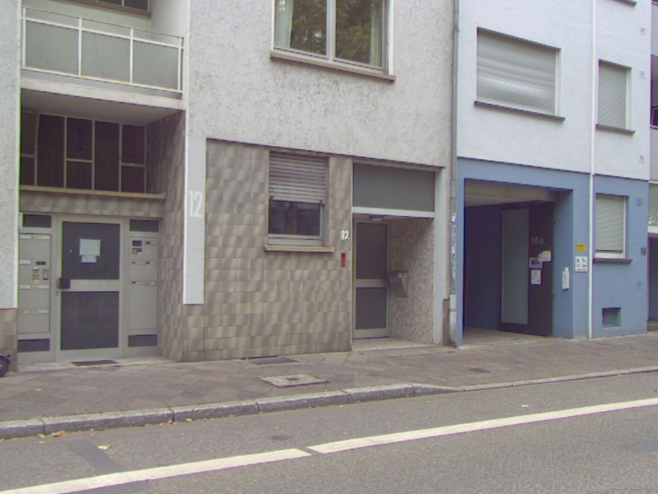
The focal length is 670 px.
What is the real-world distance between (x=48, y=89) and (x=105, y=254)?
238 cm

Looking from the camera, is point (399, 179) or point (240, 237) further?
point (399, 179)

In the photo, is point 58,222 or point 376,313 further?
point 376,313

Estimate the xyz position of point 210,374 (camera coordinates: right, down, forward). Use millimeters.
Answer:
(-1486, 1538, 8319)

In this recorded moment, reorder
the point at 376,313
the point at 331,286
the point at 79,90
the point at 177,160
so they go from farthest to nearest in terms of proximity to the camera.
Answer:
the point at 376,313
the point at 331,286
the point at 177,160
the point at 79,90

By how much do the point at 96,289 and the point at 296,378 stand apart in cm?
431

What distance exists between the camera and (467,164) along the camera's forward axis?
13.1 m

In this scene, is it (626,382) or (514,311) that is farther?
(514,311)

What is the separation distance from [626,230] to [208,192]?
1062cm

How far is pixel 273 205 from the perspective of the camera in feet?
42.0

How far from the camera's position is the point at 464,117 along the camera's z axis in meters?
13.1

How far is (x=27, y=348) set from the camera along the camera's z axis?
878cm

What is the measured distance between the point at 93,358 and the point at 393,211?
639cm

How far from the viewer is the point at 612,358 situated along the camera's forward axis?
12140 millimetres

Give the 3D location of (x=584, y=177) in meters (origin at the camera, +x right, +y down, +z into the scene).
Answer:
(5.37, -1.41, 15.28)

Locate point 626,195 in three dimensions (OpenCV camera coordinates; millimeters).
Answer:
(6620, -1109, 16283)

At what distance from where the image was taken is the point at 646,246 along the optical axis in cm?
1885

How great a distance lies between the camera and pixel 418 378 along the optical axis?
9089 millimetres

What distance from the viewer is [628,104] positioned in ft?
53.4

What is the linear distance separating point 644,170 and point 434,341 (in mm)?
7698

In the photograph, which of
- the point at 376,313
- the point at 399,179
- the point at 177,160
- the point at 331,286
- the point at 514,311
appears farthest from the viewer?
the point at 514,311

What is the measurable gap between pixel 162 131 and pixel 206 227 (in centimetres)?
153

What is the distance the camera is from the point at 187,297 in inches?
372
